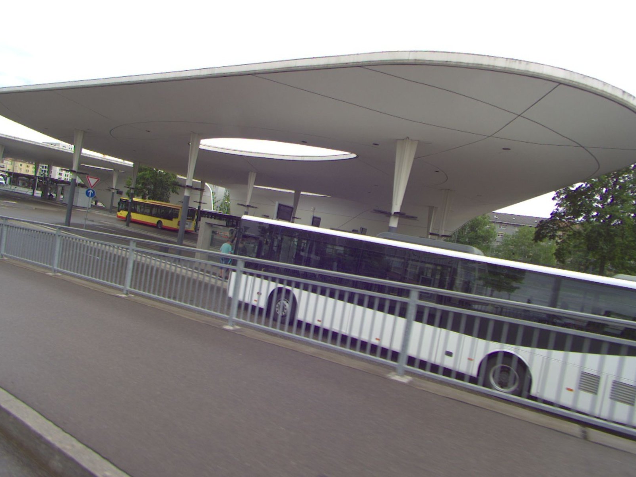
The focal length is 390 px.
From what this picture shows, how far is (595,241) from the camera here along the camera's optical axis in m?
17.9

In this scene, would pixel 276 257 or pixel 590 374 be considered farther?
pixel 276 257

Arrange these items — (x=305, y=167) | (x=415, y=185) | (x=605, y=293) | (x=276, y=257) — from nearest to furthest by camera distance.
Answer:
(x=605, y=293) < (x=276, y=257) < (x=415, y=185) < (x=305, y=167)

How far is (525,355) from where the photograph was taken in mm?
8839

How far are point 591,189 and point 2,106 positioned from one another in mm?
34414

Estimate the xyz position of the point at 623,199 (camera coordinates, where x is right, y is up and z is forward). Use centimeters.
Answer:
(1401, 170, 1846)

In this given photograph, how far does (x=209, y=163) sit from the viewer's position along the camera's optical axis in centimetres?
3169

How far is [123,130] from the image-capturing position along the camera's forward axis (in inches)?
920

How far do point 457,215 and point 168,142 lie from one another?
87.6ft

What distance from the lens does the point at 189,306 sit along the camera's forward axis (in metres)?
11.9

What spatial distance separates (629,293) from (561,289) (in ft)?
3.82

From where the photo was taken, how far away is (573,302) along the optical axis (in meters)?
8.55

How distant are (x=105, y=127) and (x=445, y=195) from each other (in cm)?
2079

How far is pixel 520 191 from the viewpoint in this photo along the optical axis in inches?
860

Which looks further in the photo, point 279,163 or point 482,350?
point 279,163

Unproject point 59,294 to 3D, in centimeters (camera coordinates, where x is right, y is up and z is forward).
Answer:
(-427, -89, 633)

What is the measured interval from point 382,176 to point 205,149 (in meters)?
13.6

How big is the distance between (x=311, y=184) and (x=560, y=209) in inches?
731

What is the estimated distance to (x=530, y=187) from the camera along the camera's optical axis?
66.8 feet

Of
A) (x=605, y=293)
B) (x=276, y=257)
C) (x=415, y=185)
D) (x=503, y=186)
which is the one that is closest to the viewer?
(x=605, y=293)

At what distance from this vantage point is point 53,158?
5733 cm

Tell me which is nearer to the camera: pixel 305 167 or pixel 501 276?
pixel 501 276

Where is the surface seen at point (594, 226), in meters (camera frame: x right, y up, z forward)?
(12.66, 0.52, 18.42)
